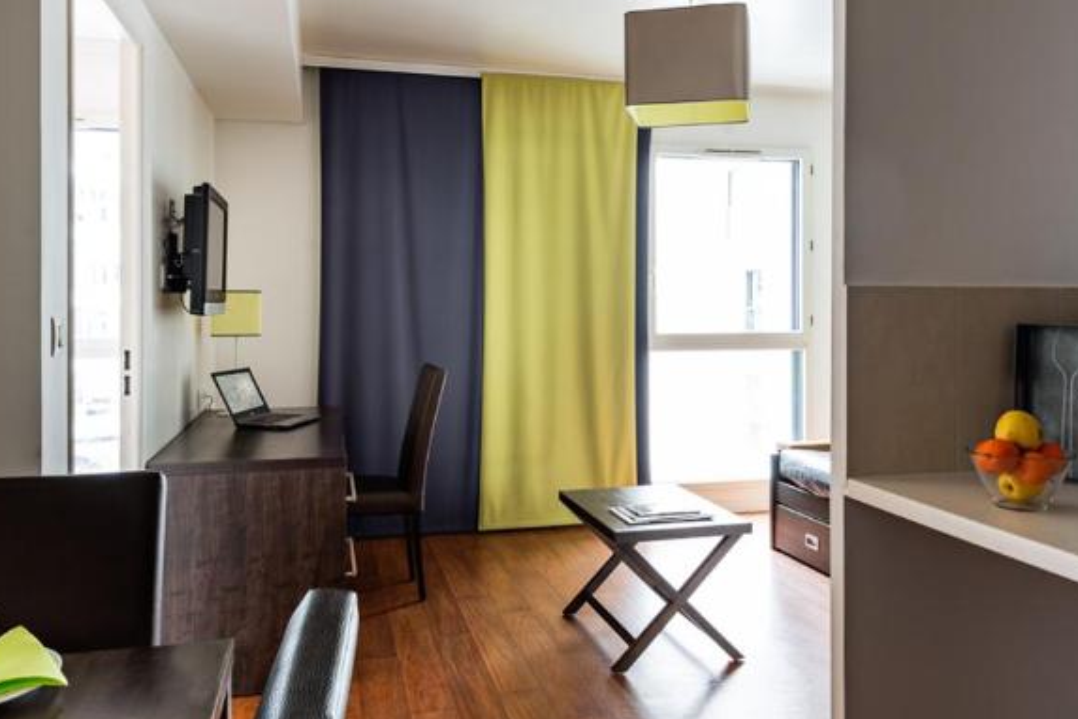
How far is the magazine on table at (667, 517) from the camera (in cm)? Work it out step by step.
Edges: (610, 512), (712, 516)
True size ~ 39.0 cm
Size in pixels = sqrt((712 - 610)**2 + (516 - 512)**2) = 102 px
Focal length ~ 950 px
Distance from the camera = focal length * true size / size in pixels = 950 * 39.0 / 102 = 363.2 cm
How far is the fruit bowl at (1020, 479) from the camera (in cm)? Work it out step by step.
Edges: (971, 464), (1070, 464)
True size ~ 17.1 cm
Size in pixels = 1070 - 971 = 99 px
Distance from the camera = focal length * true size / size in pixels = 950 * 17.1 / 99 = 164.1 cm
